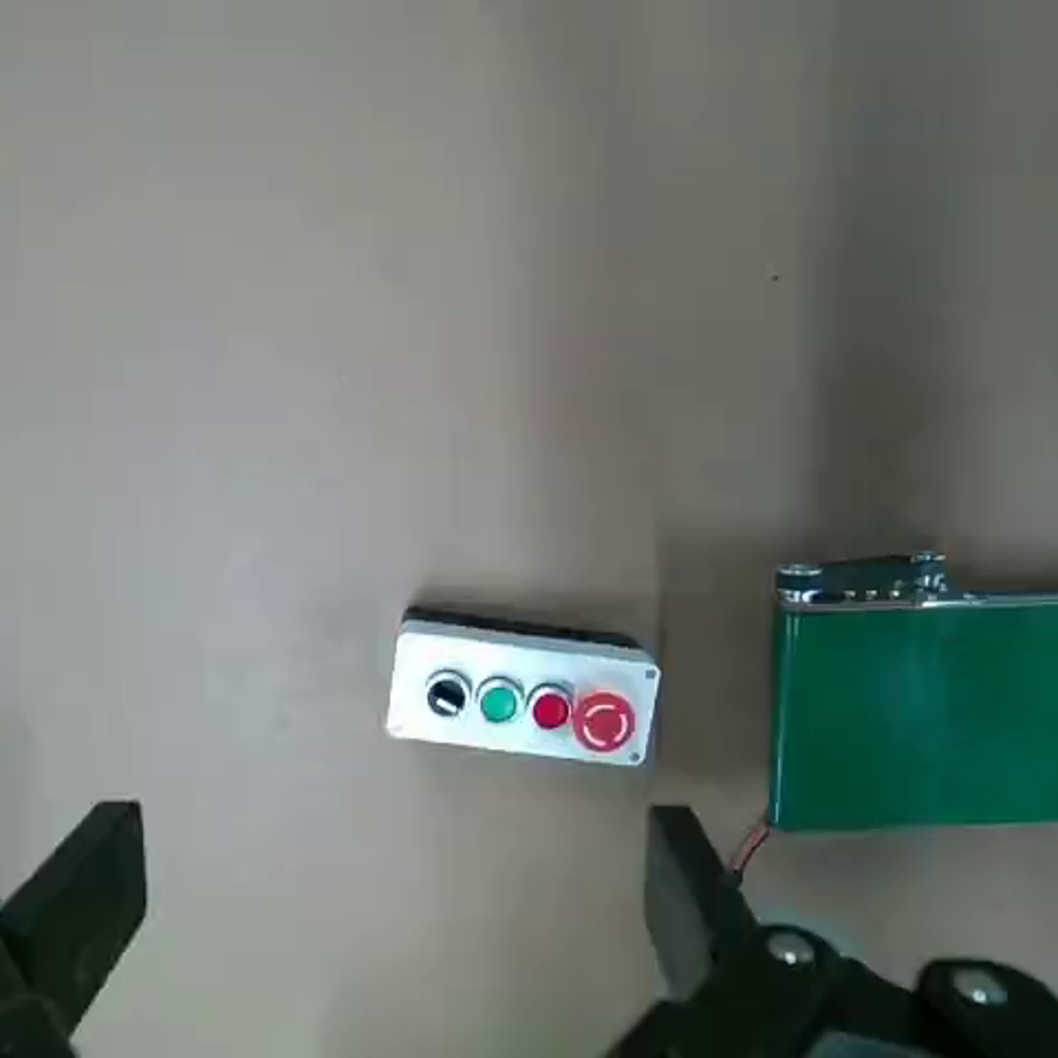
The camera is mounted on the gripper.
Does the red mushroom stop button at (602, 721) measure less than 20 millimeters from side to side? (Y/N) N
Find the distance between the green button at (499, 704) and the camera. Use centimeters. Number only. 54.2
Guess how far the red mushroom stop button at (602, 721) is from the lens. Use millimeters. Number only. 534
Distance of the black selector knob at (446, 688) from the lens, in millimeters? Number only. 542
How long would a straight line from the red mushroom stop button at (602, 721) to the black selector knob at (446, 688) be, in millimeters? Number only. 100
